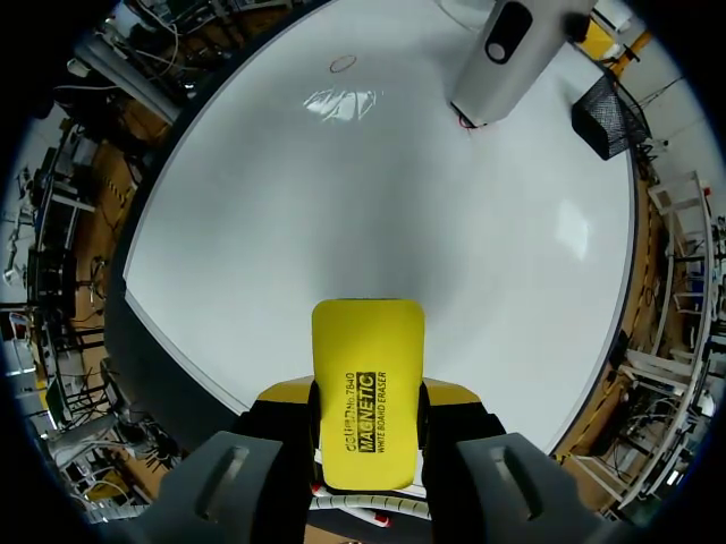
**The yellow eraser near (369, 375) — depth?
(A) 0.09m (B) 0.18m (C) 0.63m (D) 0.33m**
A

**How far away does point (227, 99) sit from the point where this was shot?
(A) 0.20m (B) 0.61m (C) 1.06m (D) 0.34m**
A

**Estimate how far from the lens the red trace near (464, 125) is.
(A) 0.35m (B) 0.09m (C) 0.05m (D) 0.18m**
D

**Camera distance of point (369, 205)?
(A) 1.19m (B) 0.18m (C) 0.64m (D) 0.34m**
B

